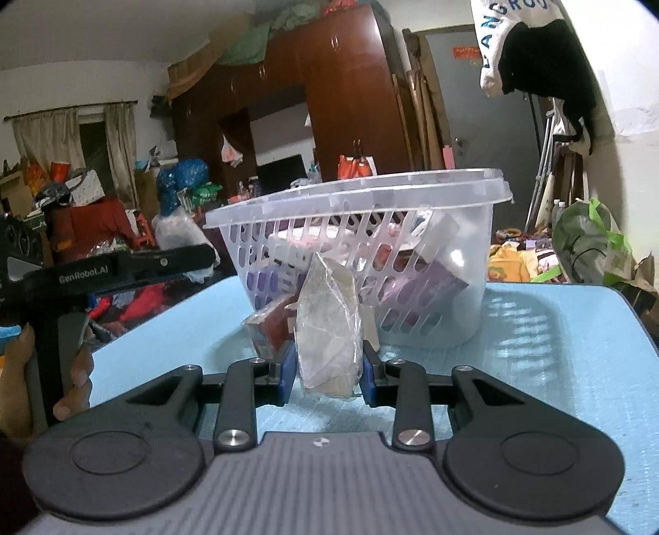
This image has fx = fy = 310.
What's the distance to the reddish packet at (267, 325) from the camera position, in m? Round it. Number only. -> 0.2
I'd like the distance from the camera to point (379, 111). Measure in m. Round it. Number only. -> 2.1
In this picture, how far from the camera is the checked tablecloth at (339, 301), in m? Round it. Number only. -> No checked tablecloth in this image
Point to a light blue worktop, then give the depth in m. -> (556, 350), 0.2 meters
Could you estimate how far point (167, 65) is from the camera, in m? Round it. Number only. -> 3.1
